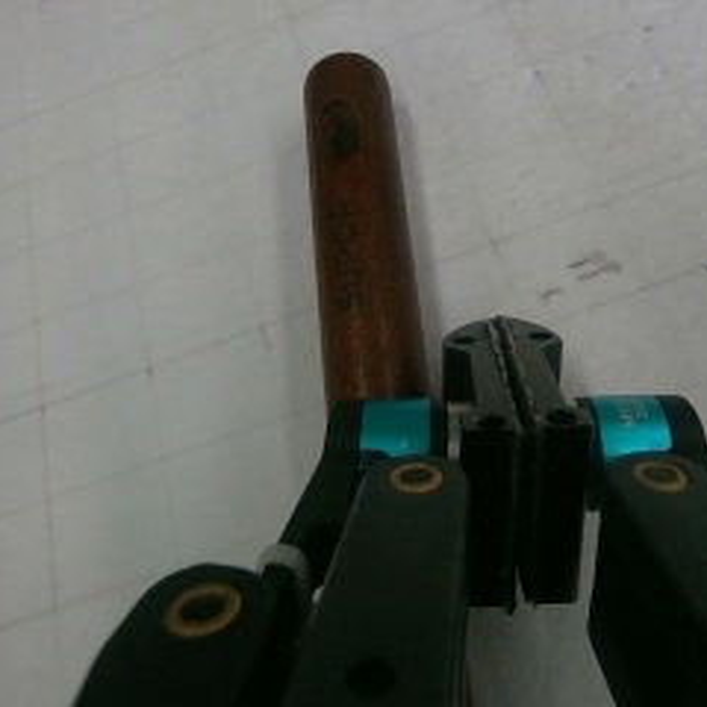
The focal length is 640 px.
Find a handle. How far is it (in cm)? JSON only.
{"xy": [357, 240], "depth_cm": 9.7}
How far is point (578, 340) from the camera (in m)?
0.111
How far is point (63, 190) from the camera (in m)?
0.145
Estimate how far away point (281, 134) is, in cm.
14.0
